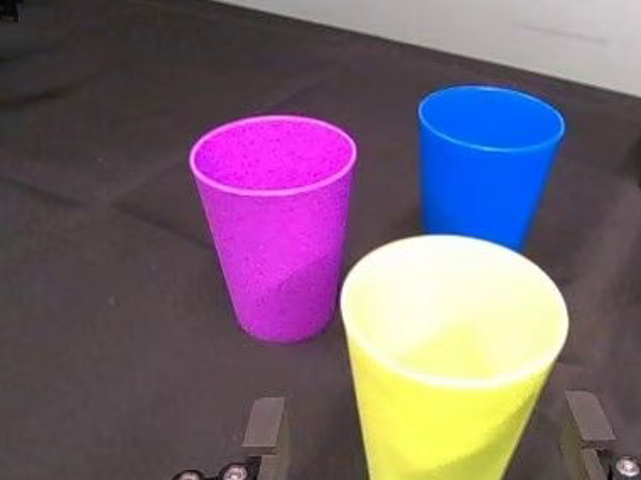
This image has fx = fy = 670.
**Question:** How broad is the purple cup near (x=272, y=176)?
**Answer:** 5.3 centimetres

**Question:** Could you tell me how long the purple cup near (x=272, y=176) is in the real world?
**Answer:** 9.4 centimetres

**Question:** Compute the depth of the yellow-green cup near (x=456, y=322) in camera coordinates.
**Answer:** 22.2 centimetres

